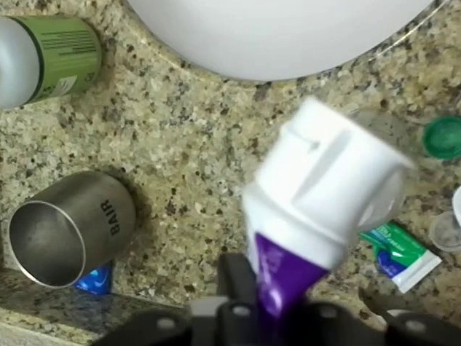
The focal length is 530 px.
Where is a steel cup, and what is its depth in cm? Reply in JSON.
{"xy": [75, 226], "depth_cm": 42.6}
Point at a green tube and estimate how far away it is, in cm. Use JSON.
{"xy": [398, 256], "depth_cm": 42.1}
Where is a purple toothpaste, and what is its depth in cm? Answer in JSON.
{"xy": [285, 273], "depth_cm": 12.8}
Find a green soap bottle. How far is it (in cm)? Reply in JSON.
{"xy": [35, 58], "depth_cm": 39.3}
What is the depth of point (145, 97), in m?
0.482
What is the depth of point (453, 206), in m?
0.405
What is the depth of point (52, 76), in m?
0.414
